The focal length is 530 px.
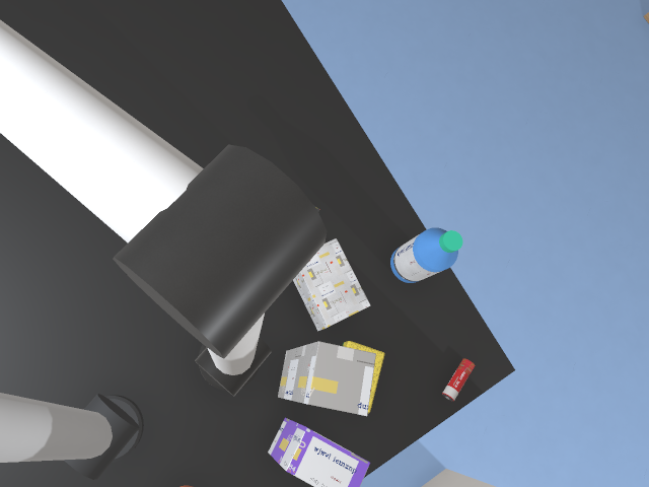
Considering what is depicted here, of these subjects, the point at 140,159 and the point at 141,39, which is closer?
the point at 140,159

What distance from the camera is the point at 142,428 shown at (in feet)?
2.435

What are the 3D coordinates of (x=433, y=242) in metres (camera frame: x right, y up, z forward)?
(0.159, 0.001, 0.791)

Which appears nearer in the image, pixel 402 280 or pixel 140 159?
pixel 140 159

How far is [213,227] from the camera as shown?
0.225 m

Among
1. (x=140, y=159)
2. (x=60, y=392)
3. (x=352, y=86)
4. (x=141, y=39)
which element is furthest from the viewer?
(x=352, y=86)

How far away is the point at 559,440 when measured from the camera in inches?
63.19

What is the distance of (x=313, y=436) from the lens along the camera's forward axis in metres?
0.654

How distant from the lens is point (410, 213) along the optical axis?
0.949 meters

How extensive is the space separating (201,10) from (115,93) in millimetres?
229

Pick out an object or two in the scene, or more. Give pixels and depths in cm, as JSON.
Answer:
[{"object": "bottle", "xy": [426, 255], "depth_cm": 80.0}, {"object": "box", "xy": [329, 376], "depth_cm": 61.1}, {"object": "battery", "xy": [458, 379], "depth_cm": 87.3}]

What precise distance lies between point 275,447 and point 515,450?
3.476 ft

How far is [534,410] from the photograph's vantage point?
63.41 inches

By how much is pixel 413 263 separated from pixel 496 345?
23.0 centimetres

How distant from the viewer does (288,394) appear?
73.2 centimetres

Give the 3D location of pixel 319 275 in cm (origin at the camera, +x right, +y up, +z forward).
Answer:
(-0.8, -4.9, 81.1)

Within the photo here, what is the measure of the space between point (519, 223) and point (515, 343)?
1.266ft

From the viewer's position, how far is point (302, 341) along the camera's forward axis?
84.9cm
